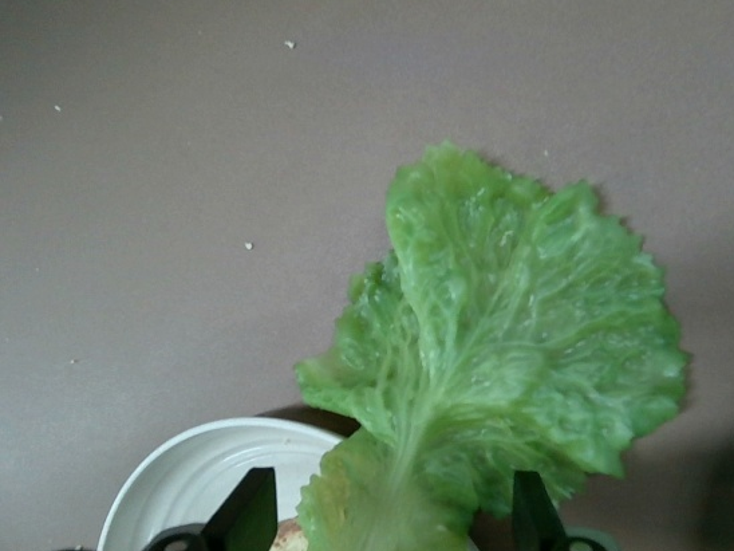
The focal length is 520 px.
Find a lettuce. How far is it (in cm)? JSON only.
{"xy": [506, 343], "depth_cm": 16.4}
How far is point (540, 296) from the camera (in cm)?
16.6
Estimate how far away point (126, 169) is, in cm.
24.9
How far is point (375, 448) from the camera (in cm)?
16.3
